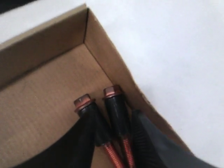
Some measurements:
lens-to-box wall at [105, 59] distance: 6.0in
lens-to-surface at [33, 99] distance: 5.9in
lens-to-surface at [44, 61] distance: 6.3in
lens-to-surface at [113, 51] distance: 5.1in
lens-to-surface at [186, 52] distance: 8.1in
